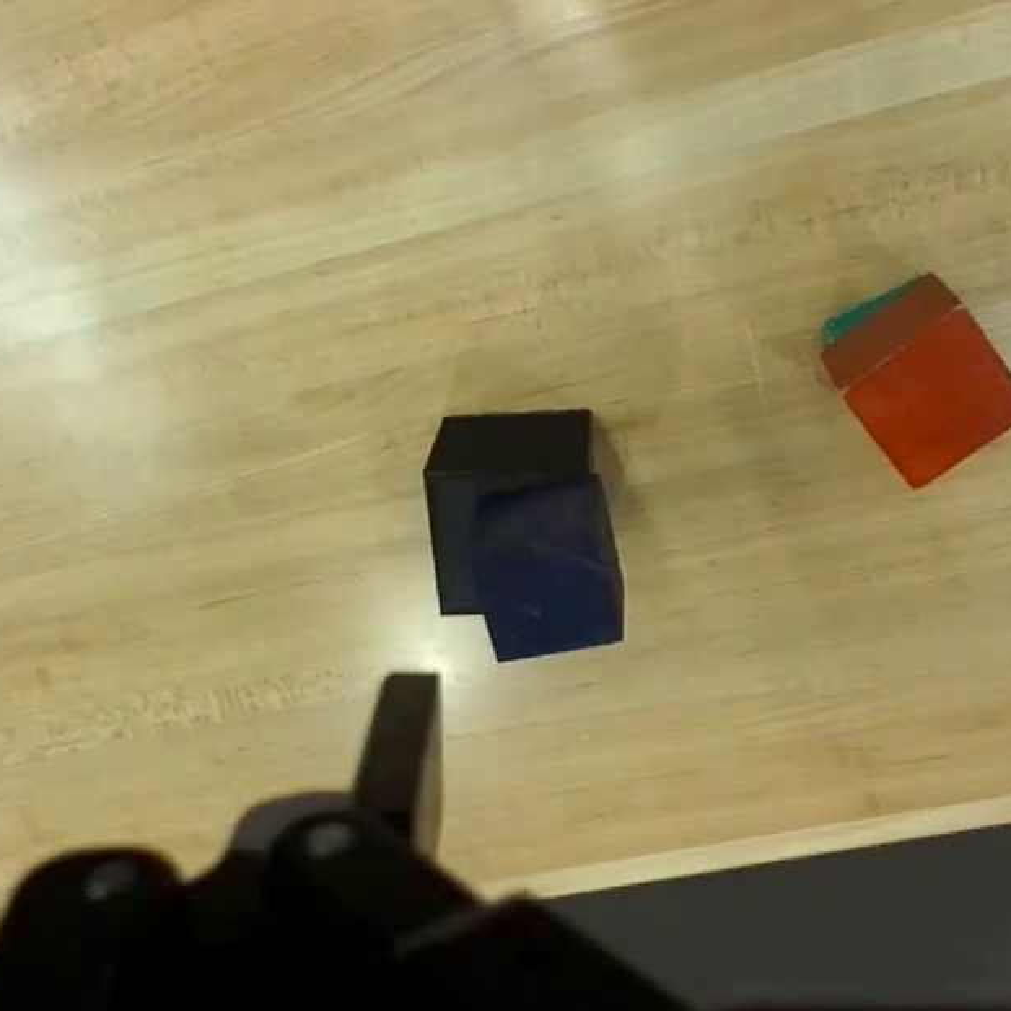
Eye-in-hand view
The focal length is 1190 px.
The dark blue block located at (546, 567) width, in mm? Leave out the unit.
52
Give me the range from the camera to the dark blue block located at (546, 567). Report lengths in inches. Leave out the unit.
16.9
